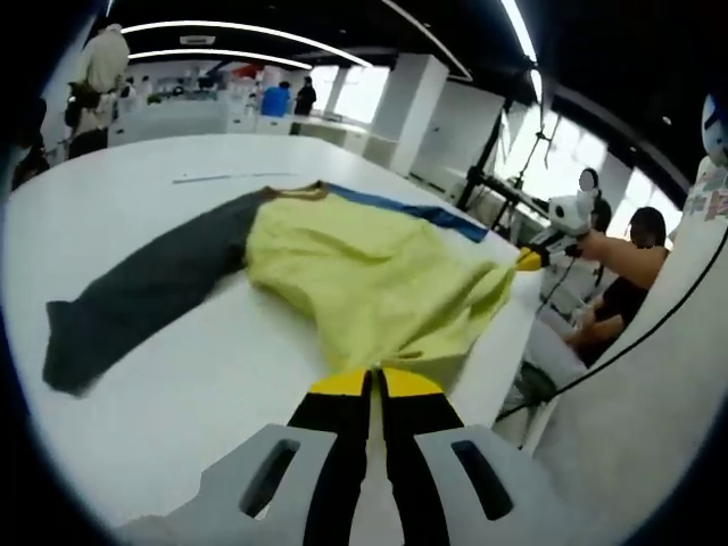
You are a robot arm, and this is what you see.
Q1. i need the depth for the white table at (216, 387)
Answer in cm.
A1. 12.9 cm

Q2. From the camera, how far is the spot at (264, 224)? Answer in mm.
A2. 279 mm

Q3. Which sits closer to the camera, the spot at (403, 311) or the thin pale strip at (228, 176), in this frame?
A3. the spot at (403, 311)

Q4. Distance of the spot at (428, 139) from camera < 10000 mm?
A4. yep

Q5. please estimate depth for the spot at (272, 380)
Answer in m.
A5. 0.151 m

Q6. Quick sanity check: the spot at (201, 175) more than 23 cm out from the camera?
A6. yep

